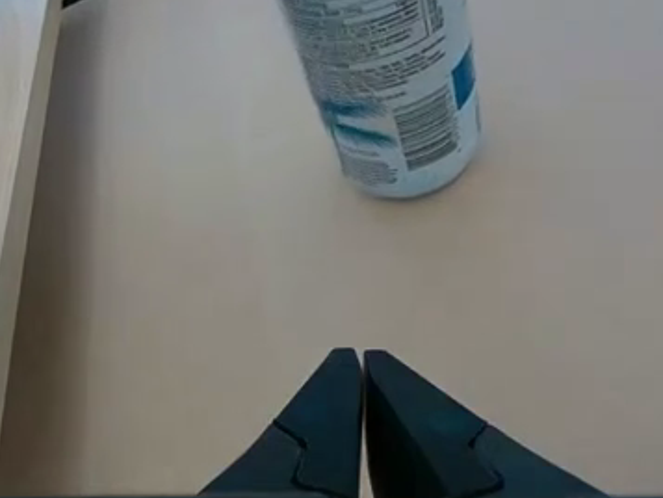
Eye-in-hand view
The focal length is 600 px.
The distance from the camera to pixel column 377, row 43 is 18.6cm.
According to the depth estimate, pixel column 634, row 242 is 19.6cm from the camera.
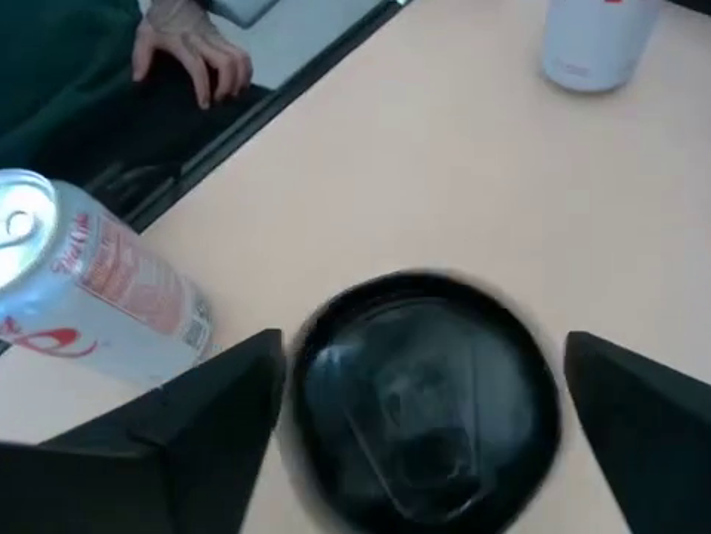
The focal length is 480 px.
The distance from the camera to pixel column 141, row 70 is 60.0cm.
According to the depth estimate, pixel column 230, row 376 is 8.0cm from the camera.
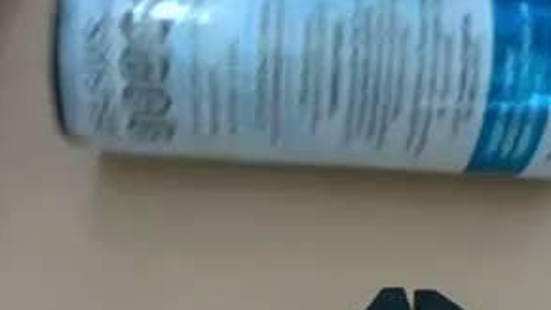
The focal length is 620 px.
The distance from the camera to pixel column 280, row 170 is 19.4cm.
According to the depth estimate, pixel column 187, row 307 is 16.6cm from the camera.
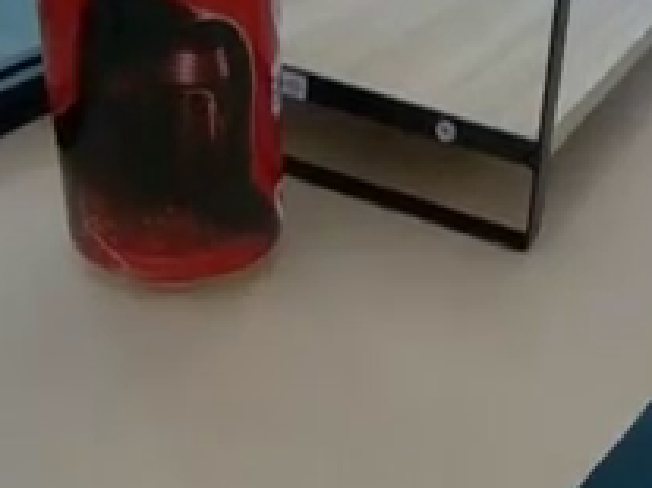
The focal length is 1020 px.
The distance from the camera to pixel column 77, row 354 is 32.0cm.
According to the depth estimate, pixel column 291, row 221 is 38.6cm from the camera.
